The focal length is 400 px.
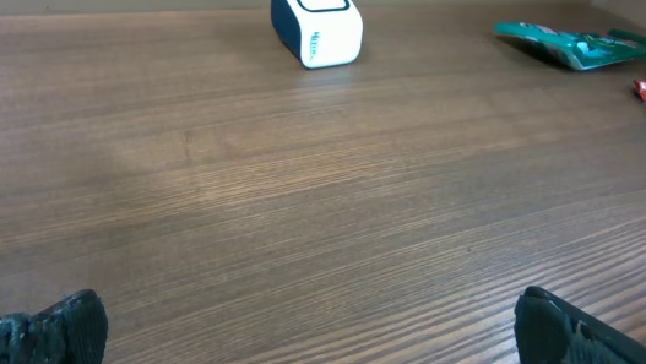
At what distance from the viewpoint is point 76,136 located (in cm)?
34.7

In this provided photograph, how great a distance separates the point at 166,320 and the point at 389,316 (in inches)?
5.67

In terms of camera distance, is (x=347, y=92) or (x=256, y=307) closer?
(x=256, y=307)

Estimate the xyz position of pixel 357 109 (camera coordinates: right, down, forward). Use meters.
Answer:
(0.038, -0.081, 0.446)

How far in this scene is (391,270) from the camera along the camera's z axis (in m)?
0.298

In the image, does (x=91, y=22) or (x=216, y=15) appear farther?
(x=216, y=15)

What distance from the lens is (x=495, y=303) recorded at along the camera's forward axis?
29.2 cm

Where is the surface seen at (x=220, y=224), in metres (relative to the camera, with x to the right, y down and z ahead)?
(-0.079, 0.033, 0.303)

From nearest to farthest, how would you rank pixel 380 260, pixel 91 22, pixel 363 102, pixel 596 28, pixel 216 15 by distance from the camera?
pixel 380 260, pixel 363 102, pixel 91 22, pixel 216 15, pixel 596 28

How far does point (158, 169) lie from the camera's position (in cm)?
33.4

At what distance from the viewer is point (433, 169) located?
39.1cm

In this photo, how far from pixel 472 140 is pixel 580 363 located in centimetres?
39.0

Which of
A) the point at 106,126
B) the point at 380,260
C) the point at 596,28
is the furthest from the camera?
the point at 596,28

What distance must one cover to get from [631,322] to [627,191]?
0.559 ft

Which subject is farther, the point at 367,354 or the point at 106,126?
the point at 106,126

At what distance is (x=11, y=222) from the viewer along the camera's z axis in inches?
10.84

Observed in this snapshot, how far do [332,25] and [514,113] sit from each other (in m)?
0.249

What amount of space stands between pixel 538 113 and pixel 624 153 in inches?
4.02

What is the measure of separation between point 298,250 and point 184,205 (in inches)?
3.84

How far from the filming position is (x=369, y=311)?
0.892ft

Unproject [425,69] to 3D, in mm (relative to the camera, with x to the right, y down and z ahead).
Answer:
(141, -155, 544)

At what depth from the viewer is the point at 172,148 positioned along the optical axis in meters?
0.356

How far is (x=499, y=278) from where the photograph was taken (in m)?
0.309
